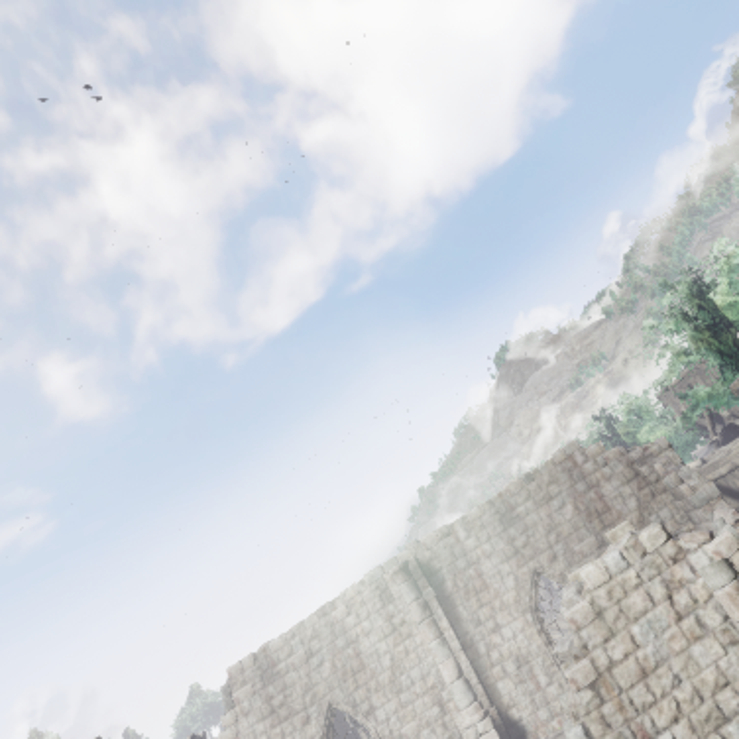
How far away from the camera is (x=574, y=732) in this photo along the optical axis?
498 inches

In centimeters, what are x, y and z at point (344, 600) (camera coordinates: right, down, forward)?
(-79, 798, 2380)

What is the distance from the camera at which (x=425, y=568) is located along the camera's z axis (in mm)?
23369

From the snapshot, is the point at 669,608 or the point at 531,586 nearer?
the point at 669,608

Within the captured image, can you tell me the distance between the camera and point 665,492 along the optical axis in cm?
2172

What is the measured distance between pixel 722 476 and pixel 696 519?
16464mm

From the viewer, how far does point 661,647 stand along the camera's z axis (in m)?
12.6

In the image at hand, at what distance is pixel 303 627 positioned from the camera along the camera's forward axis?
23.9 meters

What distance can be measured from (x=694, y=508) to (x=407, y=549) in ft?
31.7

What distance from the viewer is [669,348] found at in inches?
1331

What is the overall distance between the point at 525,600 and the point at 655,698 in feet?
32.8

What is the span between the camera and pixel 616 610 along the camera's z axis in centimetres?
1296

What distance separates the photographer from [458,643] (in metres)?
22.3

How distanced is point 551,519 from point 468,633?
186 inches

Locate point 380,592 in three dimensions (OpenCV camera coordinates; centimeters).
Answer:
(47, 767, 2357)

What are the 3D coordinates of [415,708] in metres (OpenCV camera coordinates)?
(1.62, 10.98, 22.54)

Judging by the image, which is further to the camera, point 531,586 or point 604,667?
point 531,586

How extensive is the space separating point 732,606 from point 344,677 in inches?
637

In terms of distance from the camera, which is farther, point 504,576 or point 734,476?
point 734,476

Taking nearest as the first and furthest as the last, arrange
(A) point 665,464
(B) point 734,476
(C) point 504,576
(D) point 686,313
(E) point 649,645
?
1. (E) point 649,645
2. (A) point 665,464
3. (C) point 504,576
4. (D) point 686,313
5. (B) point 734,476

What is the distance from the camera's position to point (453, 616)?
22.9 meters

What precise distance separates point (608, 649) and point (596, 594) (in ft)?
3.16

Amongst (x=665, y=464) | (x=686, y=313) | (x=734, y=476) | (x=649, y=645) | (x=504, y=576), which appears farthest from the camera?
(x=734, y=476)
